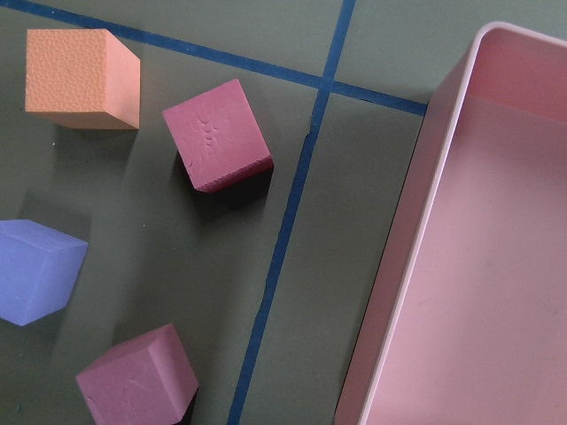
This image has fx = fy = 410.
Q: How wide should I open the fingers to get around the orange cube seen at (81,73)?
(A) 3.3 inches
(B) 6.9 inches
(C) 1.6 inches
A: A
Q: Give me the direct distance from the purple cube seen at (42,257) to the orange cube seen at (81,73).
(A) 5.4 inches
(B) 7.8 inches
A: A
